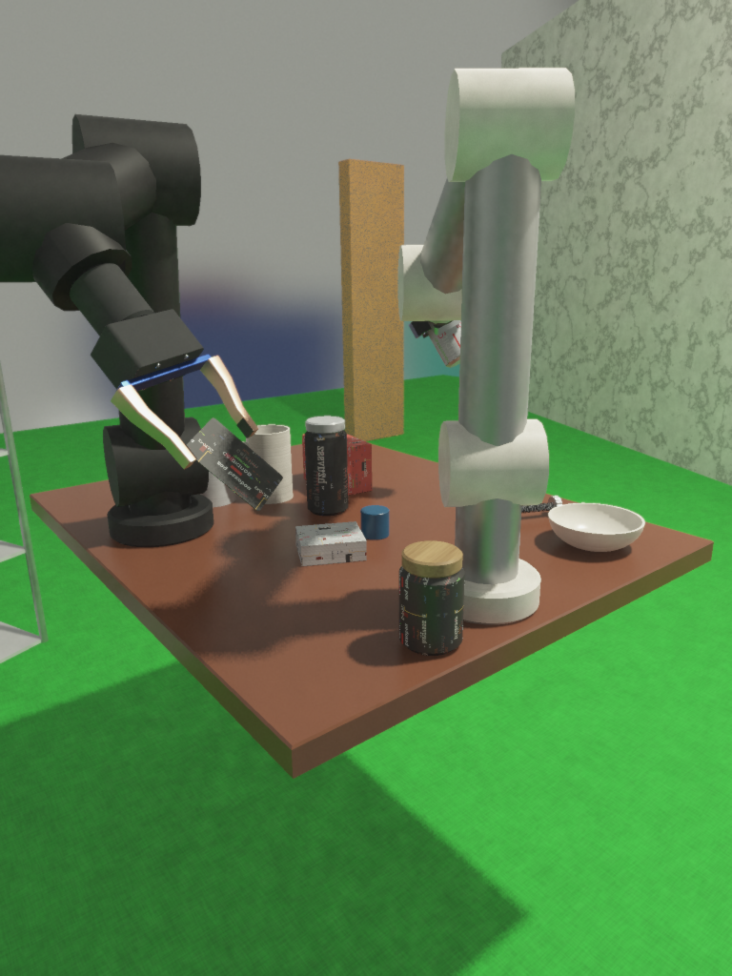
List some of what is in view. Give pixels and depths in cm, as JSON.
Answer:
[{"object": "bolt", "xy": [543, 506], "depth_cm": 97.2}, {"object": "card", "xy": [234, 463], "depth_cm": 61.5}]

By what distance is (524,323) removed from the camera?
0.618 metres

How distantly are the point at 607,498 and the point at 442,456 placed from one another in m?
2.556

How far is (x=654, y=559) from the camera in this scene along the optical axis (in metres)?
0.831

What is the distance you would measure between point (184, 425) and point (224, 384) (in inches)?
10.87

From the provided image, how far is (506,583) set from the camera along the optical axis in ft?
2.262

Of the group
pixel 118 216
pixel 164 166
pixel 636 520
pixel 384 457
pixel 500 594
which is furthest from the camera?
pixel 384 457

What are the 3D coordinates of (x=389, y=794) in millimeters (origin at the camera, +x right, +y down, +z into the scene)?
(46, 599, 1323)

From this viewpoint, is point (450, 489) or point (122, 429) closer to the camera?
point (450, 489)

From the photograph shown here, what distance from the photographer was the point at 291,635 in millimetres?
666

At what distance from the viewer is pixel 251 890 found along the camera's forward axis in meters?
1.120

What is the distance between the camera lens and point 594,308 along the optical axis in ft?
13.500

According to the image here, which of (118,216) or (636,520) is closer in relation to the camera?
(118,216)

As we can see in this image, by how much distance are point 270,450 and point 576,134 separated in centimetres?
400.4

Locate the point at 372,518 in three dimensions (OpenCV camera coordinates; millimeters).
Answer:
(8, 40, 894)

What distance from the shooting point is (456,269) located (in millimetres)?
723

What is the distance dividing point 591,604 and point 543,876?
0.670 metres

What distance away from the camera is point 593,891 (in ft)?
3.637
